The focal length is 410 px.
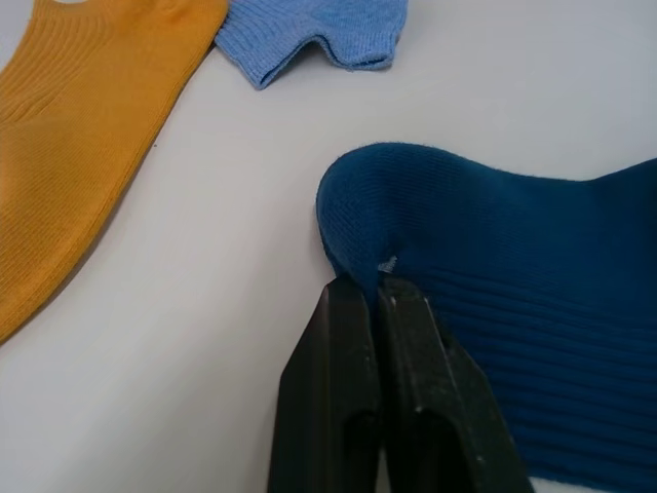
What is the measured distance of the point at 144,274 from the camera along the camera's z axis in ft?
0.355

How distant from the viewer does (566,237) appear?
0.106m

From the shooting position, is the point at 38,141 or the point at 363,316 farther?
the point at 38,141

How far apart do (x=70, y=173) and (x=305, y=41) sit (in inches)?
3.82

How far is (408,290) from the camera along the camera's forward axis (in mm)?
80

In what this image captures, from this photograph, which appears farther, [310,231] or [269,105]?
[269,105]

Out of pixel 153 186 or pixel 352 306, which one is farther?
pixel 153 186

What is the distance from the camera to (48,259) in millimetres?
105

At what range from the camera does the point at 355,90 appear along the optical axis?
152mm

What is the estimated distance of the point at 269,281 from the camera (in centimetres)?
10.3

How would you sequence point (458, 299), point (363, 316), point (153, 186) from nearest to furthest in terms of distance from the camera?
1. point (363, 316)
2. point (458, 299)
3. point (153, 186)

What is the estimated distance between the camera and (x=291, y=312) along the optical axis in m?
0.097

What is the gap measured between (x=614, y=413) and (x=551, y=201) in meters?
0.056

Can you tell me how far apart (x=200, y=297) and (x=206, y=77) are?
0.101 metres

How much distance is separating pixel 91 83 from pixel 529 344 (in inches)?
6.83

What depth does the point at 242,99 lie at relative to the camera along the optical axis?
0.501ft

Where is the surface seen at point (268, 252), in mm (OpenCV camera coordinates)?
(-16, 2, 108)

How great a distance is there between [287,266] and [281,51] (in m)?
0.101

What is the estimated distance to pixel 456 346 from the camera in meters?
0.067

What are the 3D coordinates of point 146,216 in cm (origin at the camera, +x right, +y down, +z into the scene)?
(-5.3, -0.8, 12.0)

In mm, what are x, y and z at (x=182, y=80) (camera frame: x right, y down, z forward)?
(-57, -64, 158)

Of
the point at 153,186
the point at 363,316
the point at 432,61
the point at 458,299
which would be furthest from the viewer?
the point at 432,61

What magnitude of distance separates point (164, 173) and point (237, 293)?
2.11 inches
